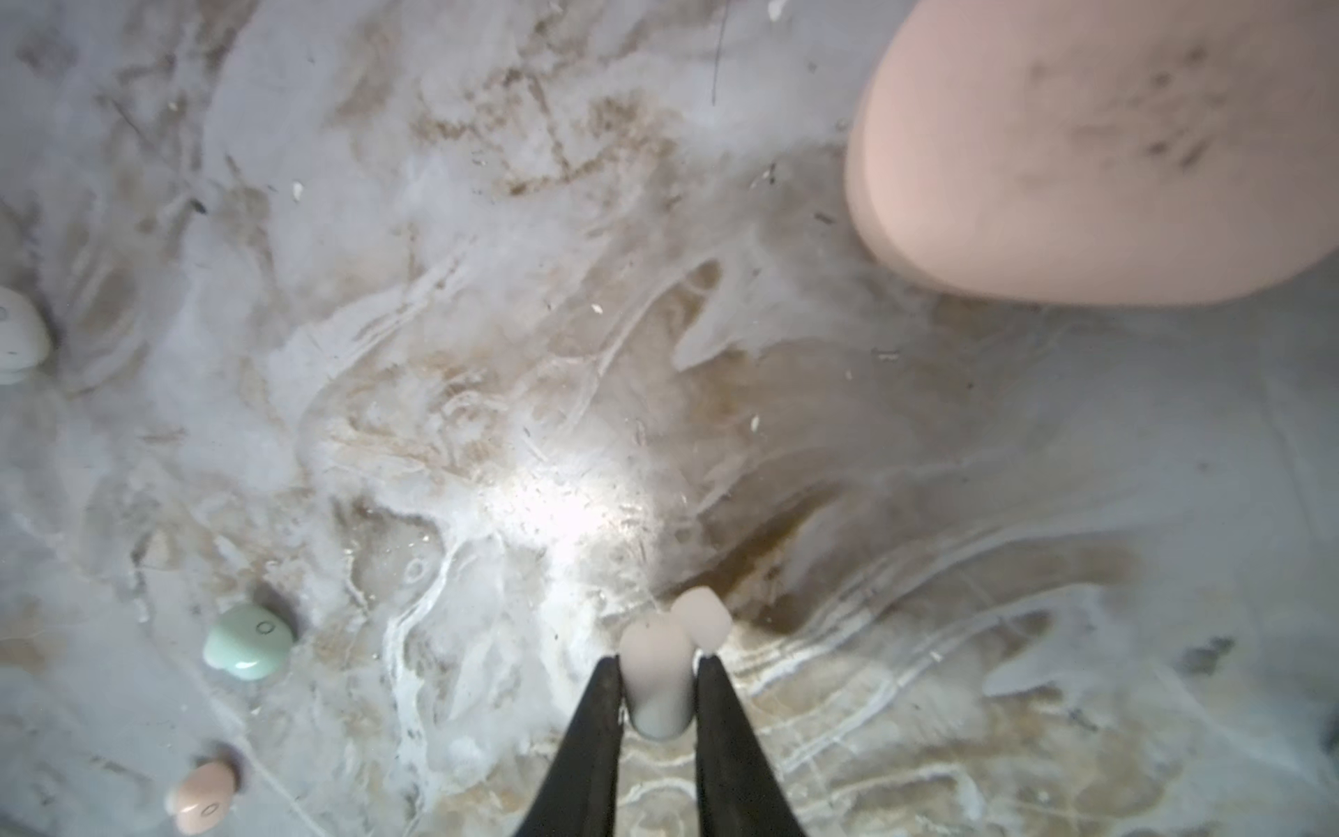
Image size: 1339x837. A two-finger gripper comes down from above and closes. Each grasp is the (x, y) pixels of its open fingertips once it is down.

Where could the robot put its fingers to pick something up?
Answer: [[225, 564], [303, 693]]

